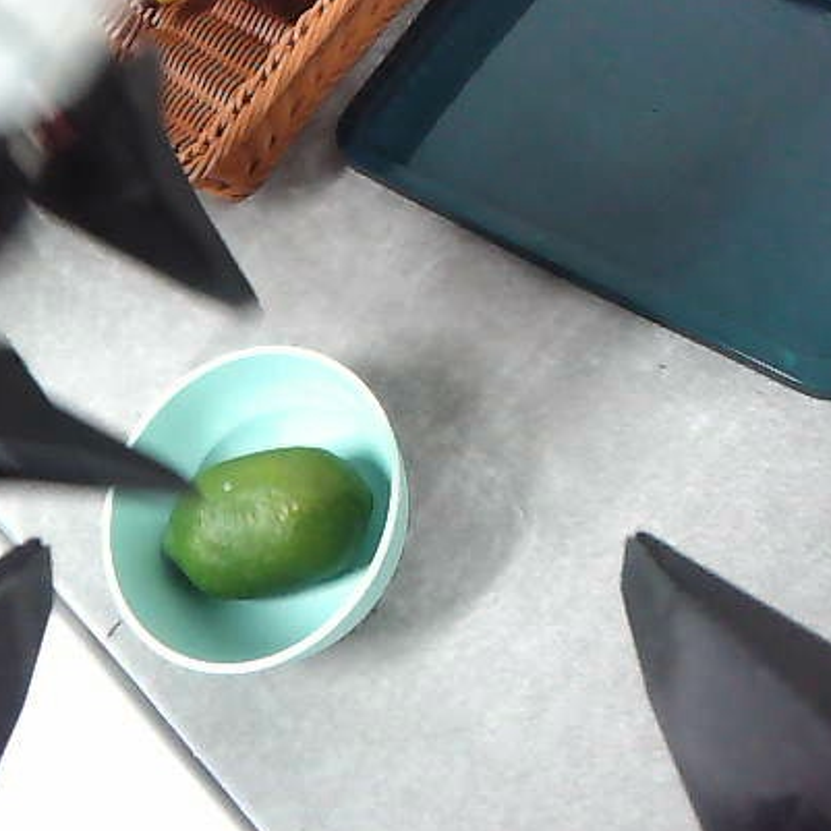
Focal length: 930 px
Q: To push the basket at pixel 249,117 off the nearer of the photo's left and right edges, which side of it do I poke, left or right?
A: right
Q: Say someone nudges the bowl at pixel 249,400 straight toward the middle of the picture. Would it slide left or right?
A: right
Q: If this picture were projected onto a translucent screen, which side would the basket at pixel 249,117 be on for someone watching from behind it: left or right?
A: right
